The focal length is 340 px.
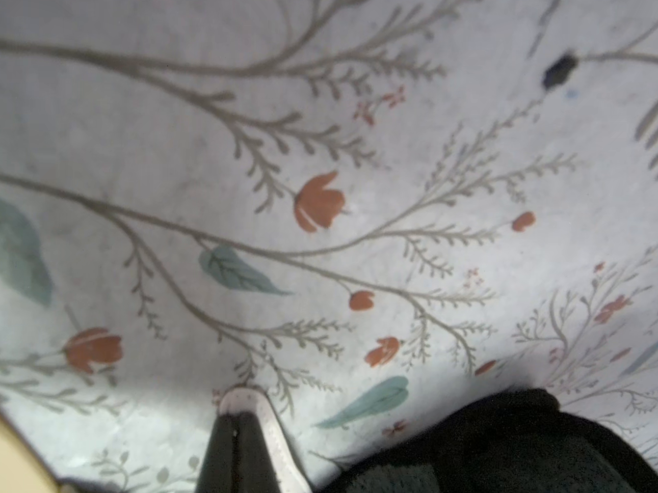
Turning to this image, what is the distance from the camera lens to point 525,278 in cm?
11.5

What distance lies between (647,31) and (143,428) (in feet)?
0.437

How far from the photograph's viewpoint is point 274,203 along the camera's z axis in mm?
63

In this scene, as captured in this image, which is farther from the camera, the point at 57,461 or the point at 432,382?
the point at 432,382

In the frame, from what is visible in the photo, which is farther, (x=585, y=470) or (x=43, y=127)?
(x=585, y=470)

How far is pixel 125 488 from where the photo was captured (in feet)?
0.295

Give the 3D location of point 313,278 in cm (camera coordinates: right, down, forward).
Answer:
(-0.4, 0.7, 7.8)

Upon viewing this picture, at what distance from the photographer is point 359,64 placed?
56mm

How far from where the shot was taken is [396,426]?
0.138 meters

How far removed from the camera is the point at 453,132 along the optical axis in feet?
0.236

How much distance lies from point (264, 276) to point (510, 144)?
56mm

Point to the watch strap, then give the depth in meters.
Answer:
[279,443], 0.108 meters

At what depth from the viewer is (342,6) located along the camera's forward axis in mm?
51

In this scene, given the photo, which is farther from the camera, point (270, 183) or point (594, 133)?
point (594, 133)

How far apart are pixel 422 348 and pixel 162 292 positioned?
0.081 metres

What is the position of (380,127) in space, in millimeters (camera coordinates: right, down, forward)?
(8, -20, 64)

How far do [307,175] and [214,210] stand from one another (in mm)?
18

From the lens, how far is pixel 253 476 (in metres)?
0.065
